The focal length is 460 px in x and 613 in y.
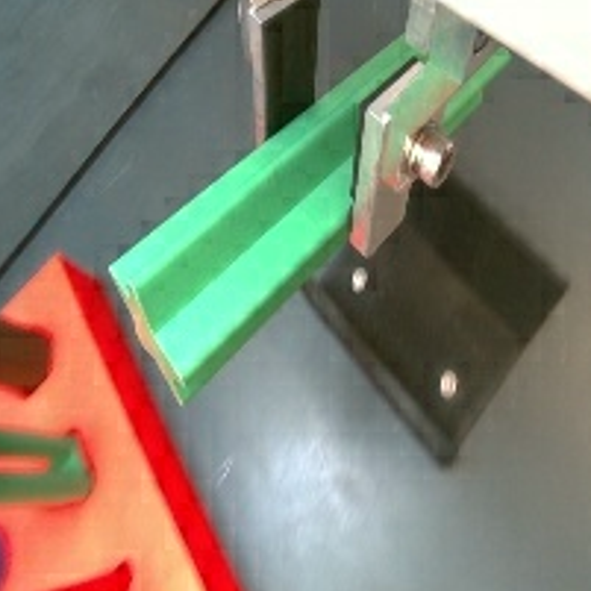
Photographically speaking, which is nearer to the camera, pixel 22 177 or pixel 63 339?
pixel 63 339

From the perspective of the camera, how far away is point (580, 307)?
0.286m

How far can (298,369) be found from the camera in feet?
1.045

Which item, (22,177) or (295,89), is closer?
(295,89)

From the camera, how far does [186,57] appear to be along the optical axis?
398mm

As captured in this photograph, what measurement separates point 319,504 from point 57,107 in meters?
0.311

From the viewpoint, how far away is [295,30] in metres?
0.145

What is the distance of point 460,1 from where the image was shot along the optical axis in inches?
2.72

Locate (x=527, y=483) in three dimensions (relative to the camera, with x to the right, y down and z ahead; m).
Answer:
(0.137, 0.083, 0.273)

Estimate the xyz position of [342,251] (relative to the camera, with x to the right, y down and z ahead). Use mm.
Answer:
(33, -23, 322)

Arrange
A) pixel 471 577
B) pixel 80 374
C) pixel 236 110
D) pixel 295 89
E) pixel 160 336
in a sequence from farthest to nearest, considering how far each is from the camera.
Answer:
pixel 236 110, pixel 80 374, pixel 471 577, pixel 295 89, pixel 160 336

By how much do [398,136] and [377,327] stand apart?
0.192 m

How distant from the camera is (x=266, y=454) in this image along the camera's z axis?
312 millimetres

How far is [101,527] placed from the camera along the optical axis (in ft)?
0.900

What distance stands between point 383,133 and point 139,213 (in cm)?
30.0

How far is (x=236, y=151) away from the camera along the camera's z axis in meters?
0.367

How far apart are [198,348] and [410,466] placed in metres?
0.202

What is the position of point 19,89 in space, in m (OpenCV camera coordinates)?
(-0.220, -0.123, 0.359)

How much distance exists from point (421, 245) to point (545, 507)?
0.138 metres

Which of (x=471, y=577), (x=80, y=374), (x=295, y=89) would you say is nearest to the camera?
(x=295, y=89)

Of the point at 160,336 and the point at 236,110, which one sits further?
the point at 236,110

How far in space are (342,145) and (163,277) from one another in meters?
0.069

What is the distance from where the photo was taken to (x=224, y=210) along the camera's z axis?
132 millimetres
